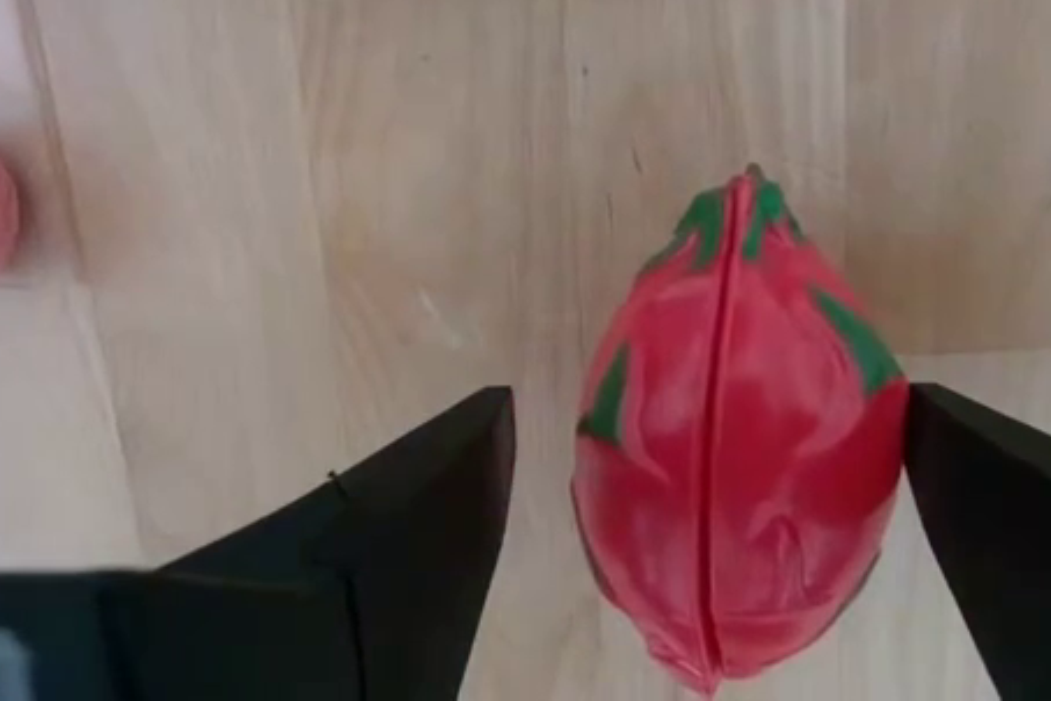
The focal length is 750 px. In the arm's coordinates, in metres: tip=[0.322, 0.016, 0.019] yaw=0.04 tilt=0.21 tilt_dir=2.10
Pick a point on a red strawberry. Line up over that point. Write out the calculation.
Red strawberry: pixel (748, 388)
Going straight down, the gripper lands at: (708, 415)
Error right in the picture ≈ 0.004 m
Error up in the picture ≈ 0.010 m
Picture right, in the arm's axes = (cos(yaw), sin(yaw)) = (cos(0.04), sin(0.04)) = (0.999, 0.040)
Picture up, in the arm's axes = (-sin(yaw), cos(yaw)) = (-0.040, 0.999)
Move = error right * picture right + error up * picture up = 0.004 * (0.999, 0.040) + 0.010 * (-0.040, 0.999) = (0.004, 0.010) m
New position = tip + move = (0.322, 0.016) + (0.004, 0.010) = (0.326, 0.026) m
Length of the move = sqrt(0.004^2 + 0.010^2) = 0.011 m
Lined up already (within 0.02 m)? 0.011 < 0.02, so yes
